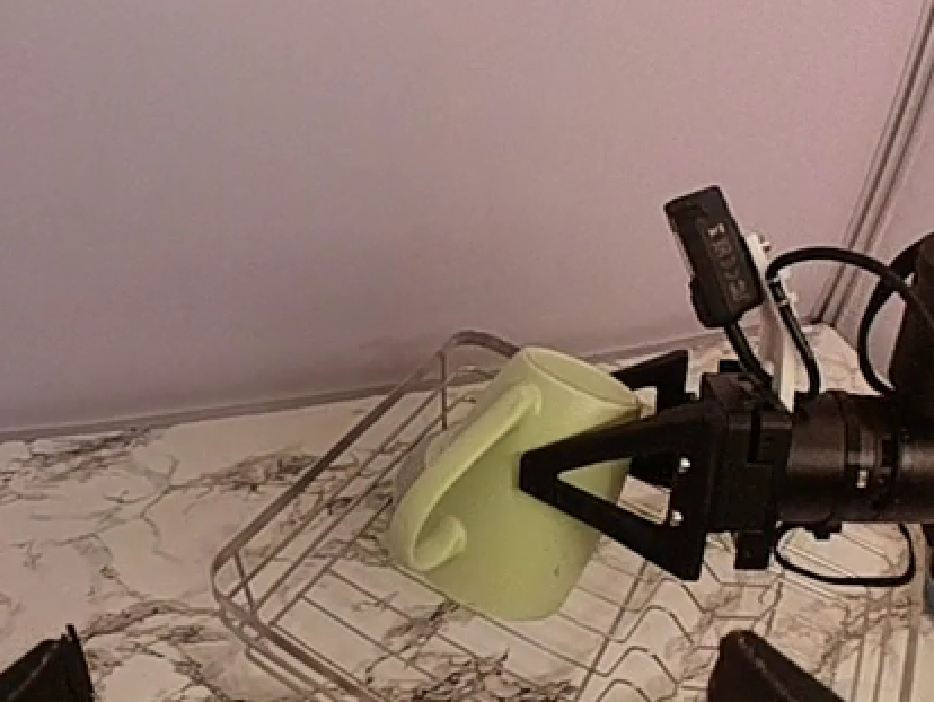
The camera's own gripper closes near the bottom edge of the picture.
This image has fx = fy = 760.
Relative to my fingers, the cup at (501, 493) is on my right.
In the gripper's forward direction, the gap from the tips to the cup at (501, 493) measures 17.4 centimetres.
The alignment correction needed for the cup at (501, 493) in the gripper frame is 4.3 centimetres right and 11.0 centimetres down.
